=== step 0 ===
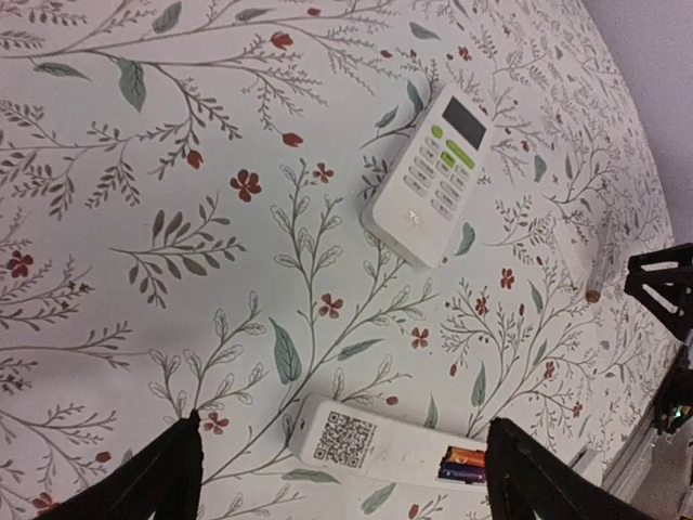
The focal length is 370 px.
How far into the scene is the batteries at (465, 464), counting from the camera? ~0.199 metres.
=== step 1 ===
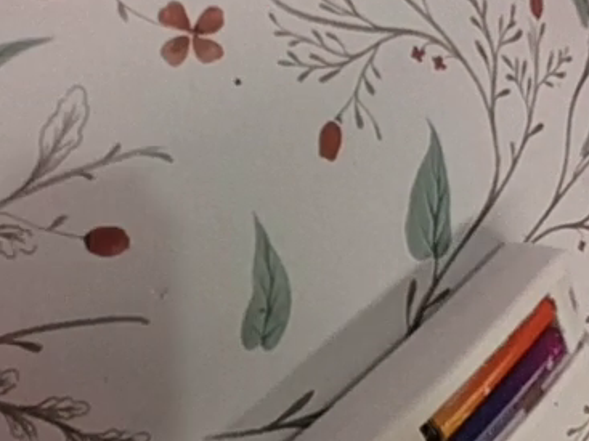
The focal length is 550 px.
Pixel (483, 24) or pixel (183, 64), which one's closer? Pixel (183, 64).
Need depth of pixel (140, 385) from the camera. ~0.098 metres.
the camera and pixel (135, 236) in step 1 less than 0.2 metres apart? Yes.
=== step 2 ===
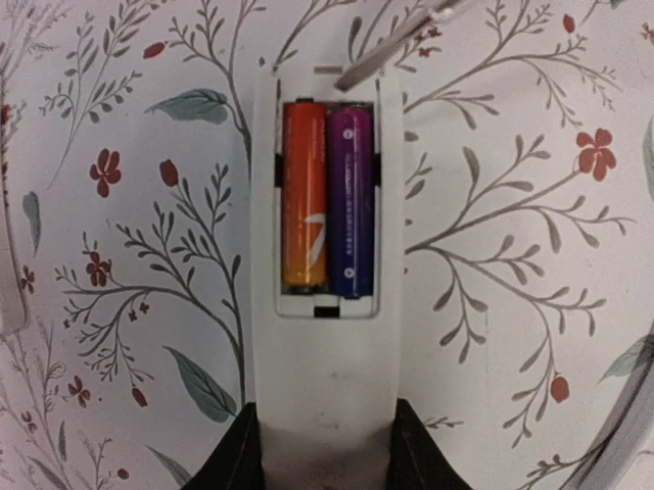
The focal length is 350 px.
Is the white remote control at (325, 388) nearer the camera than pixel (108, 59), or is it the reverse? The white remote control at (325, 388).
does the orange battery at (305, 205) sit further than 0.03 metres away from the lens Yes.
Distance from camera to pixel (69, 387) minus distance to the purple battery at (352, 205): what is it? ~0.038 metres.
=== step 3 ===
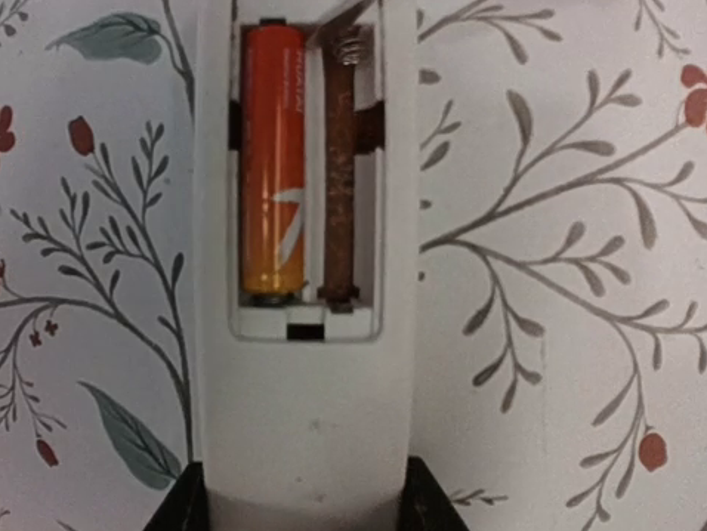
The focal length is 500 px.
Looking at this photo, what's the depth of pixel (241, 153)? ~0.076 metres.
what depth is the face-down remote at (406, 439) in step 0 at ~0.187 metres.
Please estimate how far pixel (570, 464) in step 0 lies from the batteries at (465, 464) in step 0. ~0.181 metres.
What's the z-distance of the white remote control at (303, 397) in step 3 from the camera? ~0.079 metres.
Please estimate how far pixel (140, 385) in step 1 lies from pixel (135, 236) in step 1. ~0.028 metres.
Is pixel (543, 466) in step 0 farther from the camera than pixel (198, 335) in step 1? No.
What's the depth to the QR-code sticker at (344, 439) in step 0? ~0.173 metres.
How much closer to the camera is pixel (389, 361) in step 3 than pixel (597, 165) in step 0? 0.286 metres.
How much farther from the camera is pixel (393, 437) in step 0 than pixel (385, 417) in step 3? 0.104 metres.
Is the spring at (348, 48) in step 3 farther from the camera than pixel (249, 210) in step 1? No.
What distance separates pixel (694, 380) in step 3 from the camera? ~0.094 metres.
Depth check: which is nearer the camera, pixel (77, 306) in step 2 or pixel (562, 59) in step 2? Pixel (562, 59) in step 2.
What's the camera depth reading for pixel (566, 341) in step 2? ~0.089 metres.
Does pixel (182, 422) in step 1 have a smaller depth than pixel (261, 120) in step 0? Yes.
